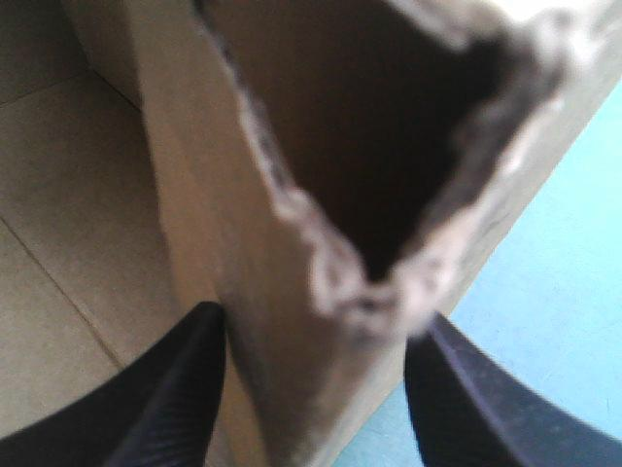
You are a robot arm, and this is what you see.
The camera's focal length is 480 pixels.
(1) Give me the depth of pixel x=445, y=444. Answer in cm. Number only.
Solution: 9.2
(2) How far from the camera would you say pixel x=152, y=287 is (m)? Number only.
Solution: 0.236
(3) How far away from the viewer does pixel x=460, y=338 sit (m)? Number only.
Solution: 0.101
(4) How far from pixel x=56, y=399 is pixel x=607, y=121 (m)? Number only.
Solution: 0.362
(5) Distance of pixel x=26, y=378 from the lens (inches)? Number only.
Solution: 8.0
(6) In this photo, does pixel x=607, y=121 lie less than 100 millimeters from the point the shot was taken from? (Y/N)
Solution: N.
